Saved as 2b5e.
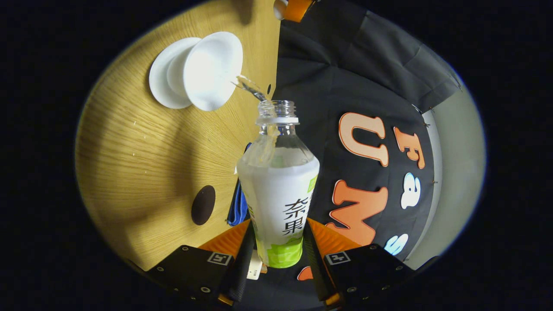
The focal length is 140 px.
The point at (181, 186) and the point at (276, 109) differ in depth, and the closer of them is the point at (276, 109).
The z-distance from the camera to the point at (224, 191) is 13.1 in.
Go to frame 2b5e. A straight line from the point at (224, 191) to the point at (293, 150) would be 12.1 in long.
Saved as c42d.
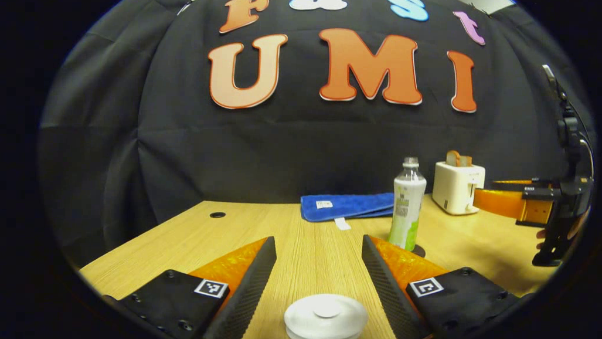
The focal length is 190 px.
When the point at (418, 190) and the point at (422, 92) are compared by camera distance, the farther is the point at (422, 92).
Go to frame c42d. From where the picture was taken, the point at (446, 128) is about 18.6 in away.
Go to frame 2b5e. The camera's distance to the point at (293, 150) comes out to 3.3 in.
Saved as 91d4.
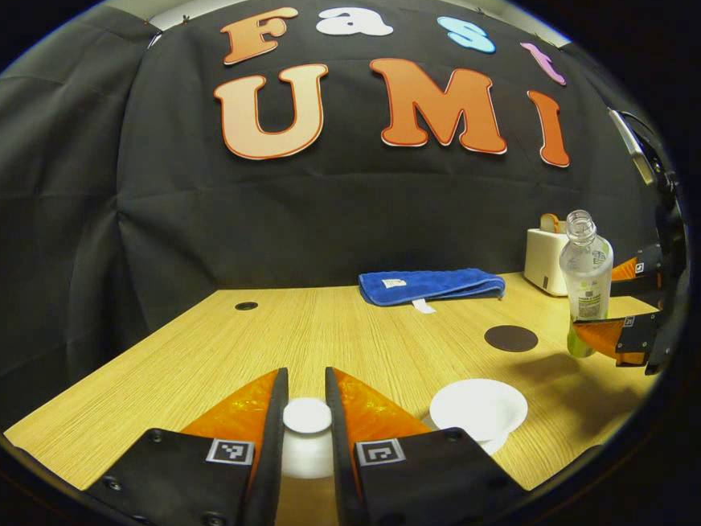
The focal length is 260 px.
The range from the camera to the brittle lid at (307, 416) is 3.7 in.
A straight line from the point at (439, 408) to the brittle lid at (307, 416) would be 5.1 in long.
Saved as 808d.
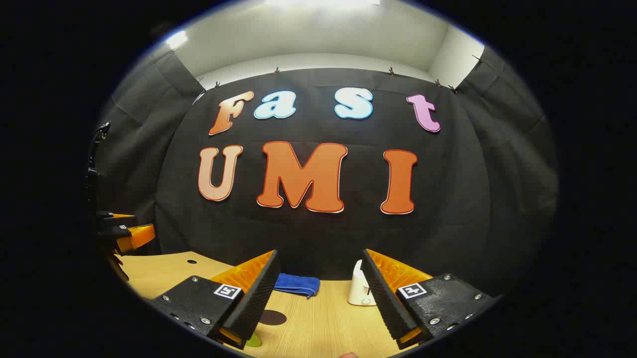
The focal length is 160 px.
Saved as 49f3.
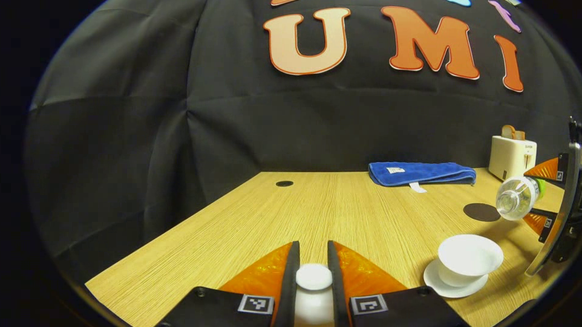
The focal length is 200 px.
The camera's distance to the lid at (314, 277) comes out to 3.7 in.
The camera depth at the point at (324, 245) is 10.8 in.
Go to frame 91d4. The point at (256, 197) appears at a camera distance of 23.8 in.
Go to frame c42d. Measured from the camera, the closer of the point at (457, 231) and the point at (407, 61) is the point at (457, 231).
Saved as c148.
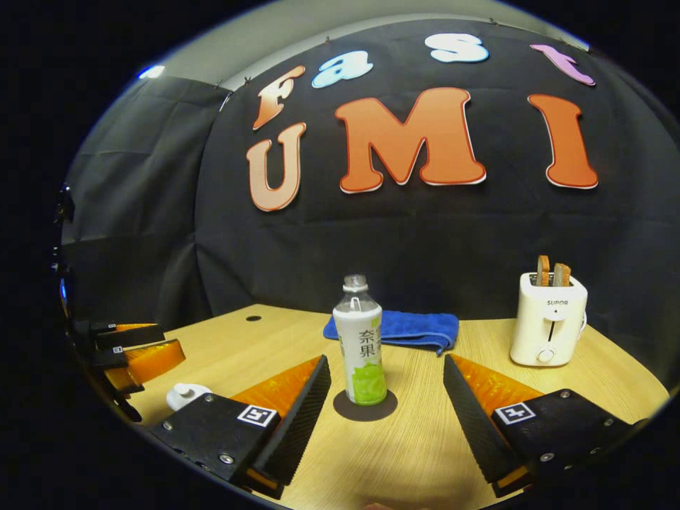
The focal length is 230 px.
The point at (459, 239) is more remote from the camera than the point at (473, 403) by 14.3 in.
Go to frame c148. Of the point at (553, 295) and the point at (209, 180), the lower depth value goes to the point at (553, 295).
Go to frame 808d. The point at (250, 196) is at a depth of 23.9 in.
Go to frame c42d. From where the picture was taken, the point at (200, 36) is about 20.2 in away.
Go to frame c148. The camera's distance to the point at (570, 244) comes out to 11.5 in.
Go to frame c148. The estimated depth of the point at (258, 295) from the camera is 30.9 in.
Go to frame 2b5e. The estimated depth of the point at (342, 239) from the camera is 3.2 in.
